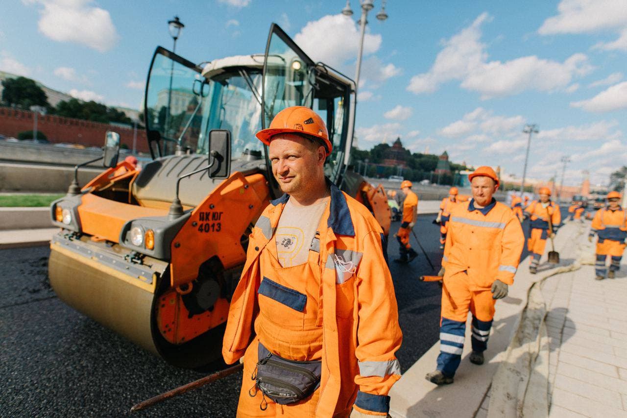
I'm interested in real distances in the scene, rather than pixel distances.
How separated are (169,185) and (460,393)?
337 cm

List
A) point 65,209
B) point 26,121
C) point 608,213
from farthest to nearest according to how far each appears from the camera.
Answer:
1. point 26,121
2. point 608,213
3. point 65,209

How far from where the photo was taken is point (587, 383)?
3066 millimetres

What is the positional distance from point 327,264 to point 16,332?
11.8ft

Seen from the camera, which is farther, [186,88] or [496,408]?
[186,88]

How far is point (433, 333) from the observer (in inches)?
161

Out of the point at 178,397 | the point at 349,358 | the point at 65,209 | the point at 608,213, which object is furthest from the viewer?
the point at 608,213

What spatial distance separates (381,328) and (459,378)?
2243 millimetres

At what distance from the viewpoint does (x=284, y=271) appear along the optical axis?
5.15ft

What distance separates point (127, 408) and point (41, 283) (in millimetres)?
3084

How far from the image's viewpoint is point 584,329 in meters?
4.36

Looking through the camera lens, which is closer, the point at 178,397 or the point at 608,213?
the point at 178,397

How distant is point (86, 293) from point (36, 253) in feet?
12.9

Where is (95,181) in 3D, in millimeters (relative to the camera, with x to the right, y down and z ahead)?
(-2417, -310, 3625)

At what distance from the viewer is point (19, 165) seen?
9.20 metres

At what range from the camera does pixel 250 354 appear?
5.86ft

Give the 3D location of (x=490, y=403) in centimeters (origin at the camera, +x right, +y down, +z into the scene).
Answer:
(144, 158, 266)

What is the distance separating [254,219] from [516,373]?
2.90 metres

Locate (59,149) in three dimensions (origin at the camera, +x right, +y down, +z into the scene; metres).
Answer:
(-20.70, -4.86, 26.56)

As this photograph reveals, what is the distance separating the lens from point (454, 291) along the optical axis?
3.04 meters

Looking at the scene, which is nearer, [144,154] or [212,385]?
[212,385]

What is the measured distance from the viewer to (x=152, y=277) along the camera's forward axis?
242cm

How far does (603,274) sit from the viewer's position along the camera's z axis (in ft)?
23.7
